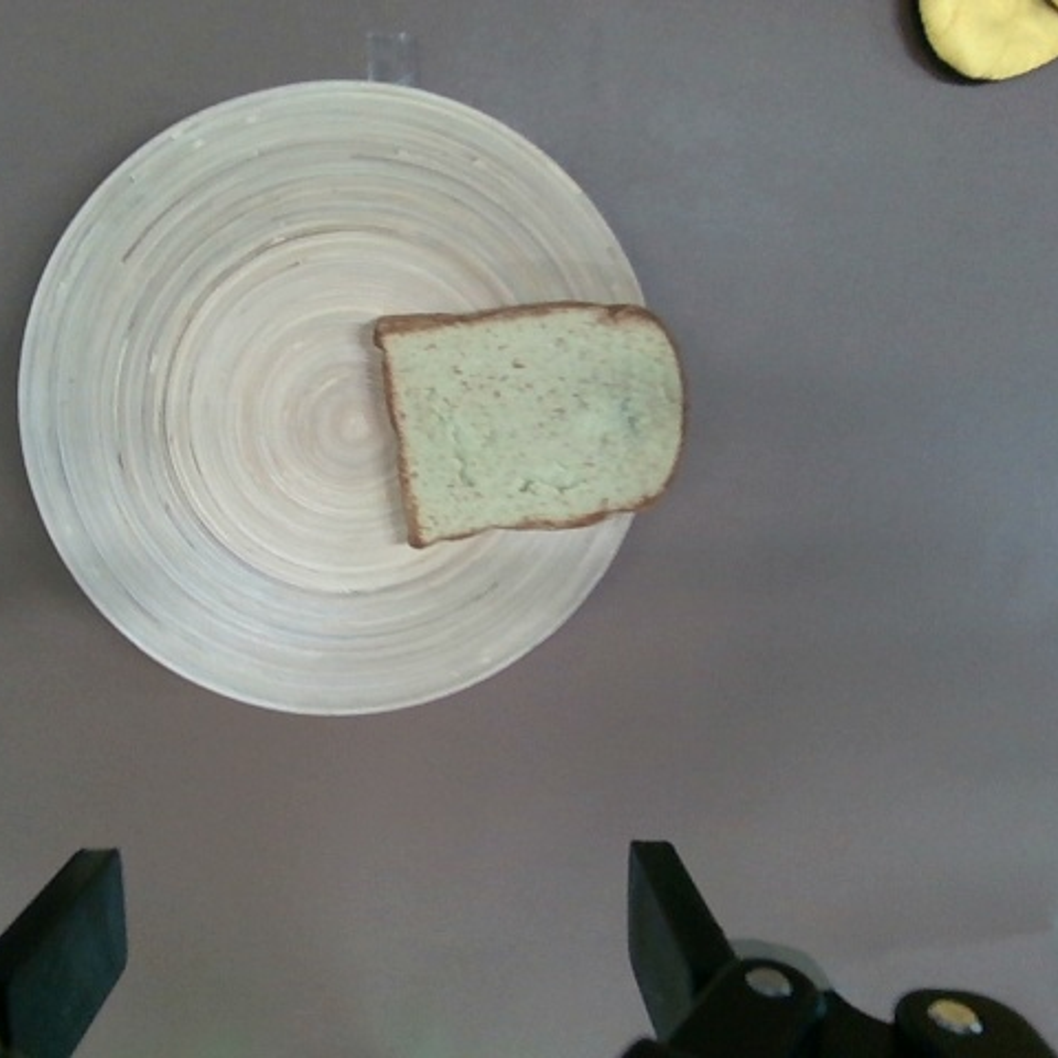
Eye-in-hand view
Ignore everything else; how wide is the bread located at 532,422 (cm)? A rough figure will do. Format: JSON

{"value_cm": 14}

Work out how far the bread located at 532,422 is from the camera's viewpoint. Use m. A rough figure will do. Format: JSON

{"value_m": 0.42}

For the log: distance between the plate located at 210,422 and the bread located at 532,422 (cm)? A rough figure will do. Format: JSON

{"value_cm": 16}

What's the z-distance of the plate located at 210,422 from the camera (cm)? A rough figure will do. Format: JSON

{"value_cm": 42}

